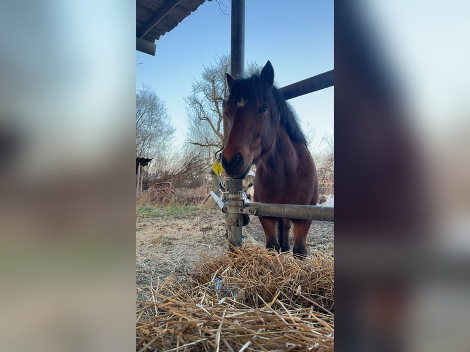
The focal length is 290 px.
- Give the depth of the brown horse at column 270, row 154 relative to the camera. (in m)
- approximately 2.14 m
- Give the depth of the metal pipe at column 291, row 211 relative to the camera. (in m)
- approximately 1.81 m
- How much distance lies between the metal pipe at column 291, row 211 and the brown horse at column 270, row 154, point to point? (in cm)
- approximately 51 cm
